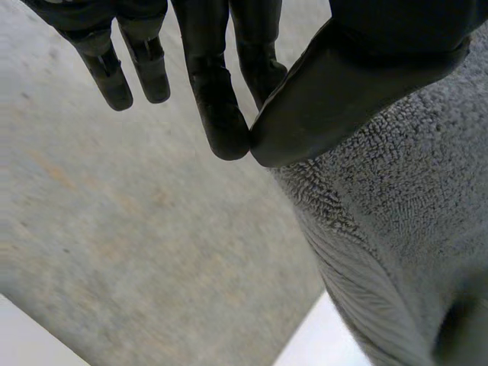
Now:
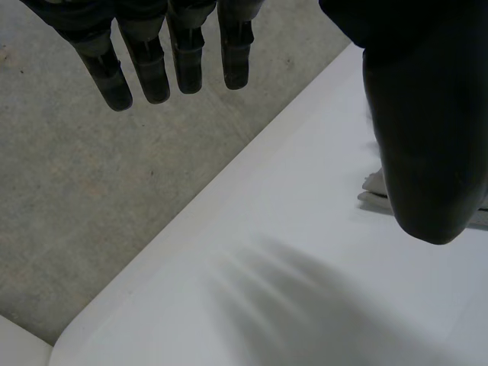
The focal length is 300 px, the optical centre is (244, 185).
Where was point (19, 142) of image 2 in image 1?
[174, 264]
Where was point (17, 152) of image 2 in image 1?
[173, 273]
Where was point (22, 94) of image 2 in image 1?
[174, 223]
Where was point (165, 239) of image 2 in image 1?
[307, 341]
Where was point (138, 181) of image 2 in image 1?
[270, 284]
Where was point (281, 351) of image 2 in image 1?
out of view
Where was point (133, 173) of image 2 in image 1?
[265, 277]
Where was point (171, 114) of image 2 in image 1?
[290, 217]
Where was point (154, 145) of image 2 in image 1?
[280, 247]
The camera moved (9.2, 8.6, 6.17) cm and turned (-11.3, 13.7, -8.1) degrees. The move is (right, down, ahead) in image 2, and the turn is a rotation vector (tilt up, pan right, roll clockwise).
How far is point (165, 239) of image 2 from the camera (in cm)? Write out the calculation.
Match in image 1: (307, 341)
Lens distortion: small
With the camera's turn undone = (307, 341) rotated by (11.3, -13.7, 8.1) degrees = (216, 272)
Shift in x = 216 − 165 = 51 px
Pixels from centre = 216 − 244 = -28 px
Depth = (focal length × move right − pixels from centre × move ahead) / shift = (300 × 9.2 − (-28) × 6.17) / 51 = (2760 − (-172.76)) / 51 = 2932.76 / 51 = 57.5 cm
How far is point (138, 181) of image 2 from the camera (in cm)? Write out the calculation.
Match in image 1: (270, 284)
Lens distortion: small
With the camera's turn undone = (270, 284) rotated by (11.3, -13.7, 8.1) degrees = (189, 220)
Shift in x = 189 − 138 = 51 px
Pixels from centre = 189 − 244 = -55 px
Depth = (focal length × move right − pixels from centre × move ahead) / shift = (300 × 9.2 − (-55) × 6.17) / 51 = (2760 − (-339.35)) / 51 = 3099.35 / 51 = 60.8 cm
